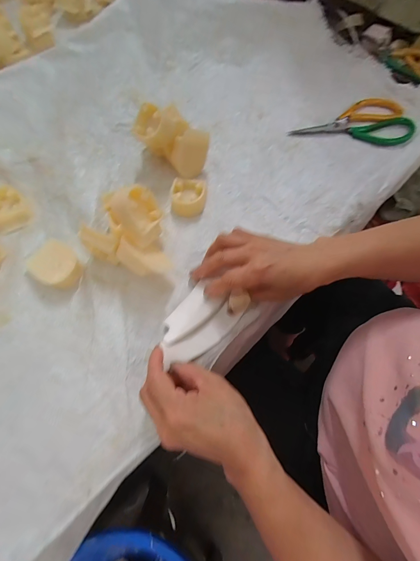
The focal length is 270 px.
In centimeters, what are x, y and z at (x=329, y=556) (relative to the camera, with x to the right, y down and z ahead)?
(8.8, 20.2, 20.1)

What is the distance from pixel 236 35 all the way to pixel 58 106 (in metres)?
0.343

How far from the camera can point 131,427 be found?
27.3 centimetres

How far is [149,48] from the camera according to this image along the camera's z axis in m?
0.509

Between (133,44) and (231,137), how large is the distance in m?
0.280

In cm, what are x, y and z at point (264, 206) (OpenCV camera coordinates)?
(7.6, -10.3, 38.5)

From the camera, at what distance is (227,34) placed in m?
0.502

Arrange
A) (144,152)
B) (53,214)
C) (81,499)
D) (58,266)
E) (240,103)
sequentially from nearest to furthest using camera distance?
(81,499)
(58,266)
(53,214)
(144,152)
(240,103)

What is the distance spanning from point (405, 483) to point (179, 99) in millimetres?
573

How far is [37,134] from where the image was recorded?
41.8cm

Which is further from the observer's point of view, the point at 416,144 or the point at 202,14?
the point at 202,14

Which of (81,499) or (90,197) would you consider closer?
(81,499)

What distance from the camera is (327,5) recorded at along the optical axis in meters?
0.495

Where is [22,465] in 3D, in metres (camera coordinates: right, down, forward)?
(-0.179, 0.177, 0.263)

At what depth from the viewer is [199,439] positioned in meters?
0.221

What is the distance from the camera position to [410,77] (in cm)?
48.0

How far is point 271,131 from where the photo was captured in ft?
1.452

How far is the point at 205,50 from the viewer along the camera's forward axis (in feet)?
1.648

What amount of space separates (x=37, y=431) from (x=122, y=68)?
0.571 m

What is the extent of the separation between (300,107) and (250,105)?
0.087 m

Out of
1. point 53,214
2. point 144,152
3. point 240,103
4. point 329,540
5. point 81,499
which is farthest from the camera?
point 240,103

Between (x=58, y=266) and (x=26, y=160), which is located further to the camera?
(x=26, y=160)

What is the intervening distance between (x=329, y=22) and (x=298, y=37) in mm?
68
